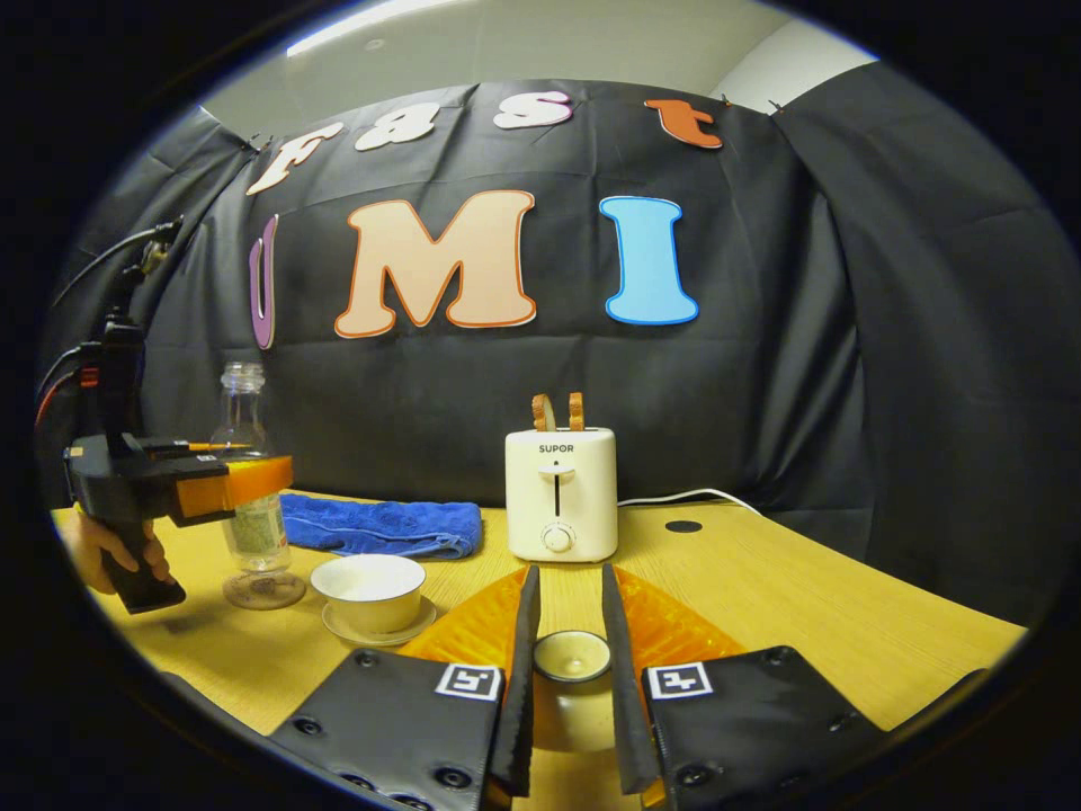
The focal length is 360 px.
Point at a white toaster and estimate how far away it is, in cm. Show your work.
Position in the image: (561, 493)
Edge pixels: (506, 494), (616, 494)
Size in pixels = 616 - 506 = 110 px
Real size ≈ 12.7 cm
Distance from the camera = focal length * real size / size in pixels = 360 * 12.7 / 110 = 41.6 cm
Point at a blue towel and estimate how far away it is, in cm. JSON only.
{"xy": [391, 527], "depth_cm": 42.4}
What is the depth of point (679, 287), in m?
0.612
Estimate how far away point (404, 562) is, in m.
0.254
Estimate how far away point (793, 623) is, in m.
0.210
